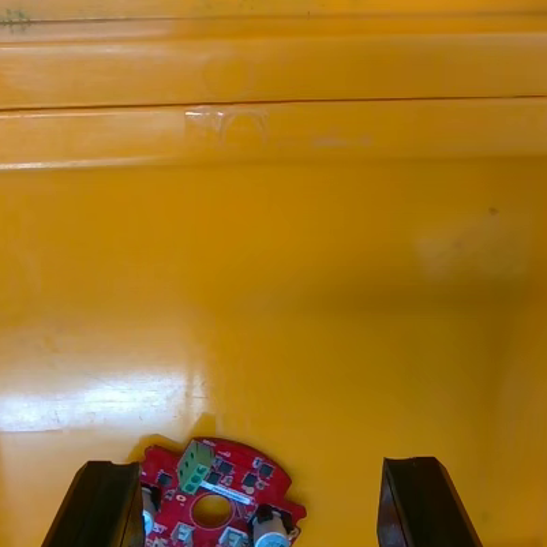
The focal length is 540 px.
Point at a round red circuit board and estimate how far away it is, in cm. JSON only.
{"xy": [214, 519], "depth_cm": 25.8}
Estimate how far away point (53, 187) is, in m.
0.200
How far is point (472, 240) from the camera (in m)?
0.218
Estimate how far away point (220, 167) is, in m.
0.202
